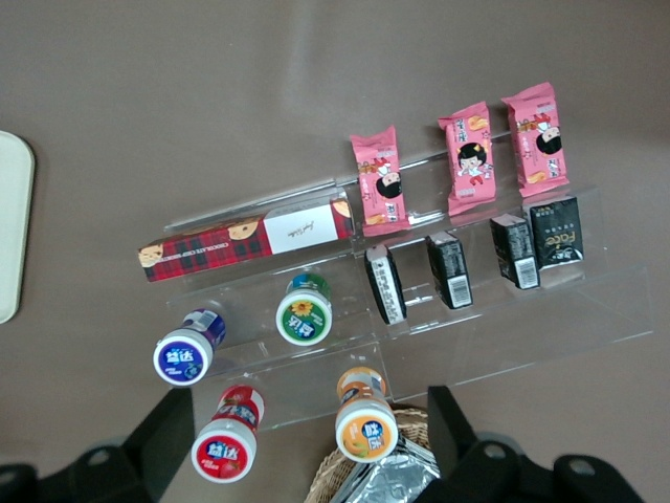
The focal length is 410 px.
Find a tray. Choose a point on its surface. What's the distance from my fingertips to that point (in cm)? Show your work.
Where the fingertips would meet: at (314, 390), depth: about 15.5 cm
Tray: at (10, 224), depth: about 53.7 cm
Forward = object depth - fingertip depth = 53.7 - 15.5 = 38.2 cm
Right of the fingertips: about -43.2 cm
Down from the fingertips: about -9.0 cm
Distance = sqrt(forward^2 + right^2 + down^2) = sqrt(38.2^2 + (-43.2)^2 + (-9.0)^2) = 58.4 cm
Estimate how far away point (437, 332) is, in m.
0.573
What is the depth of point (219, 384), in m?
0.441
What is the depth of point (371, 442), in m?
0.350
